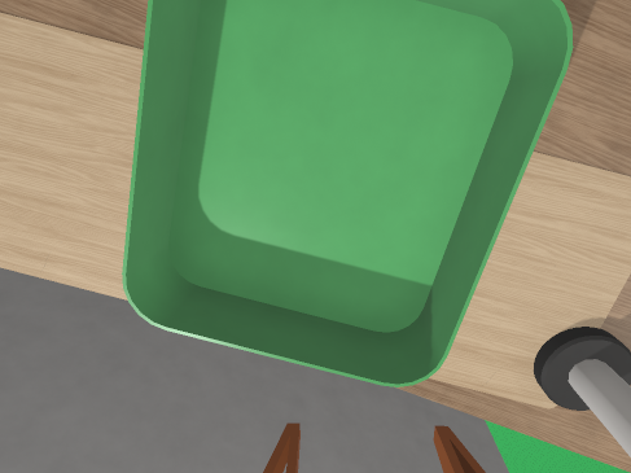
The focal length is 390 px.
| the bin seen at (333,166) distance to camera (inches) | 14.5 |
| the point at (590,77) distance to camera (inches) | 13.2 |
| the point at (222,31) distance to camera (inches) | 13.4 |
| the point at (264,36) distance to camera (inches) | 13.3 |
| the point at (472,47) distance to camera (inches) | 13.0 |
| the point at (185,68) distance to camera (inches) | 13.3 |
